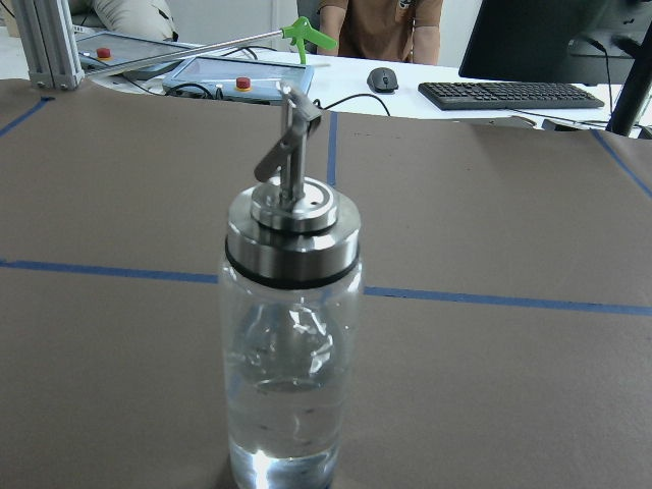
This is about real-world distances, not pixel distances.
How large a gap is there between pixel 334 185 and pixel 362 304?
190 millimetres

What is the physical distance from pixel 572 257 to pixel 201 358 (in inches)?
14.20

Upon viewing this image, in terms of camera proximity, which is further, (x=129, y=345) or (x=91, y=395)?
(x=129, y=345)

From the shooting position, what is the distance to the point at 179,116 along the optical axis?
0.648 metres

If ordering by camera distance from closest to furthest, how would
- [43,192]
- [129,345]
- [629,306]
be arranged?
[129,345]
[629,306]
[43,192]

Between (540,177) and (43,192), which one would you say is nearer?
(43,192)

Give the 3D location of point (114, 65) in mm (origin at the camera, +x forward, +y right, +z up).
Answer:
(982, -444, 370)

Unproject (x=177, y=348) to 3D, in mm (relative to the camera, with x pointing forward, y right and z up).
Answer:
(330, -105, -74)

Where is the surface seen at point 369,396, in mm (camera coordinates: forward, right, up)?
(312, 28, -102)

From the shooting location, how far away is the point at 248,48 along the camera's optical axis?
4.113 feet

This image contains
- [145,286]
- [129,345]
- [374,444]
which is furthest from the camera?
[145,286]

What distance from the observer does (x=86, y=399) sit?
29.2 centimetres

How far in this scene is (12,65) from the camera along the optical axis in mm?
1051

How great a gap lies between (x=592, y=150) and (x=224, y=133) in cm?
52.3

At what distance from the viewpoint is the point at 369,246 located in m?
0.448

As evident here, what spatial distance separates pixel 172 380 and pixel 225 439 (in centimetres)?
5.7

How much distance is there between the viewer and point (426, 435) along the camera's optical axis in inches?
11.54

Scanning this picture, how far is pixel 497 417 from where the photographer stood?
1.013 feet

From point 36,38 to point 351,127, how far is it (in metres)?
0.442

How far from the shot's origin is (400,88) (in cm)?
116.1

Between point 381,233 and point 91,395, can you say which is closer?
point 91,395

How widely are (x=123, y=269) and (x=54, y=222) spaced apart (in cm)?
10.1

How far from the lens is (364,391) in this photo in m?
0.315
